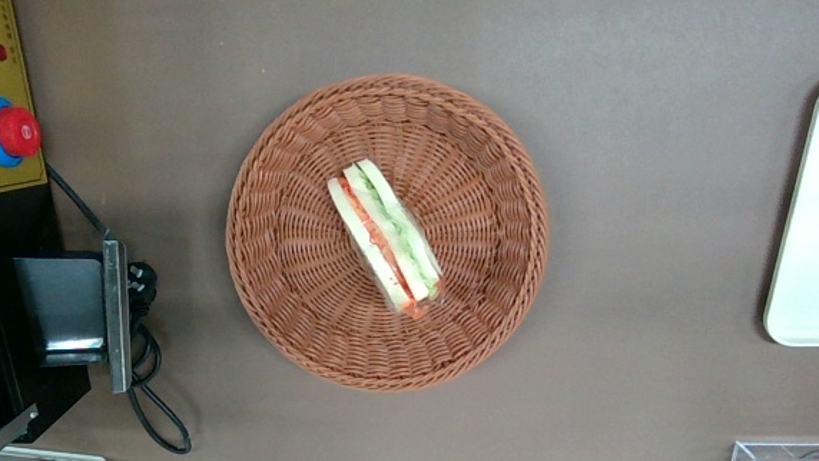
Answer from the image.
[INFO] width of the basket located at (454, 163) in scene: 11 inches
